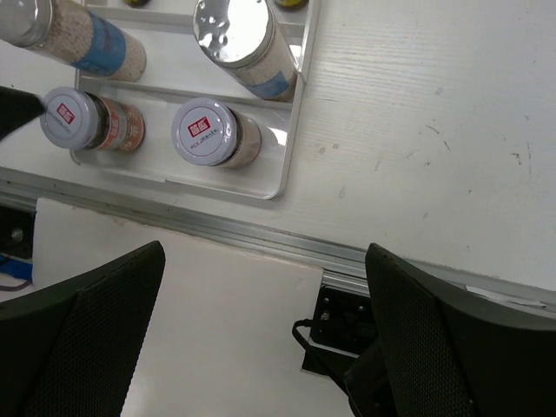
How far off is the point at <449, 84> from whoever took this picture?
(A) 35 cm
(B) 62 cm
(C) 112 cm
A

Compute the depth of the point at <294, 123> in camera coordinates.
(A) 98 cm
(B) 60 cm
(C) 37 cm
C

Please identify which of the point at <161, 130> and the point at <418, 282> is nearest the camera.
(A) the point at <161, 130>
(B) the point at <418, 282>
B

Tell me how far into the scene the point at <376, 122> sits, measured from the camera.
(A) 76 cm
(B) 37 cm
B

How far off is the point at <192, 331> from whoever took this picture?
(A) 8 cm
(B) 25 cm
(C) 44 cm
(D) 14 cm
C

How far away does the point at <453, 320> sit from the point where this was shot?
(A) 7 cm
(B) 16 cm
A

